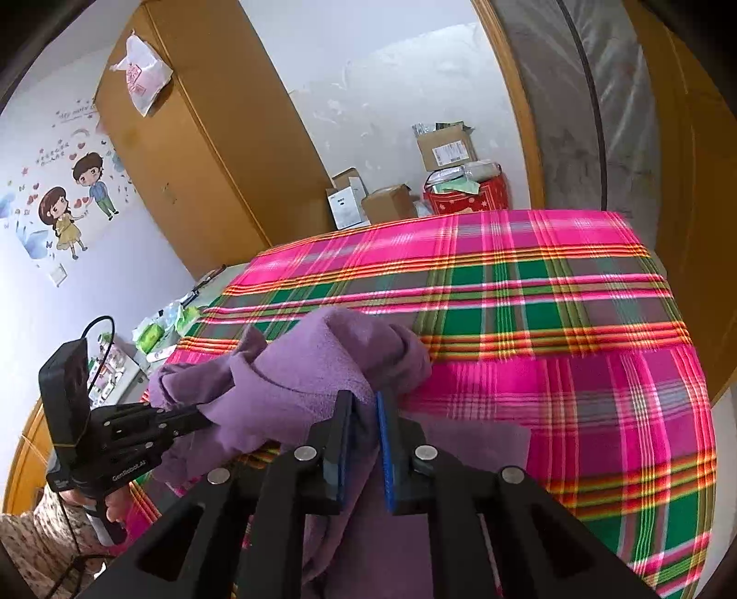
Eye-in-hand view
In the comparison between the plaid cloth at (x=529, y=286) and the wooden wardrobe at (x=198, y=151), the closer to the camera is the plaid cloth.
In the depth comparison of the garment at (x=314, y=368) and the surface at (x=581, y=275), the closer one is the garment at (x=314, y=368).
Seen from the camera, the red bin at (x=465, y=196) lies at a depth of 86.9 cm.
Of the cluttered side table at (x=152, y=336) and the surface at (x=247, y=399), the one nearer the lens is the surface at (x=247, y=399).
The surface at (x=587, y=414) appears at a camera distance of 15.0 cm.
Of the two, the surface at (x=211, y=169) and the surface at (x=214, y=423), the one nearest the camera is the surface at (x=214, y=423).
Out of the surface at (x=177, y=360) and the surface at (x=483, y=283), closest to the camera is the surface at (x=483, y=283).
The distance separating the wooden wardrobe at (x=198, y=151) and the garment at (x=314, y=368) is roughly 109.2 cm.
